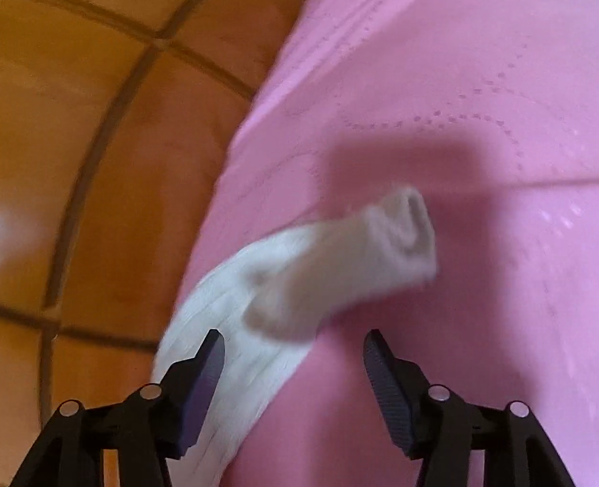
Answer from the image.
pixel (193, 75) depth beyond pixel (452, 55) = 188 millimetres
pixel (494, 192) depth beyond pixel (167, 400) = 34 millimetres
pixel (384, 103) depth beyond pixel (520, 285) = 79 millimetres
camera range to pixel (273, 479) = 134 millimetres
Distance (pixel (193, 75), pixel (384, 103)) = 277 millimetres
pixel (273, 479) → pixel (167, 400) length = 118 millimetres
